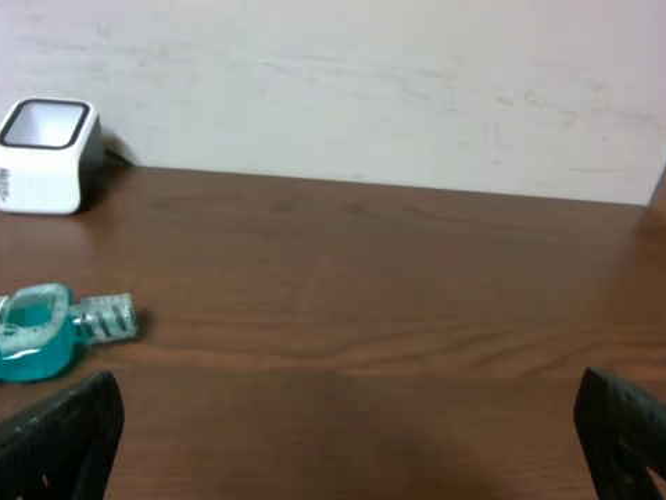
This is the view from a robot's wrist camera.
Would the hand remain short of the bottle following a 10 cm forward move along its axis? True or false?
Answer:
True.
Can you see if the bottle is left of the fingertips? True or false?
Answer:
True.
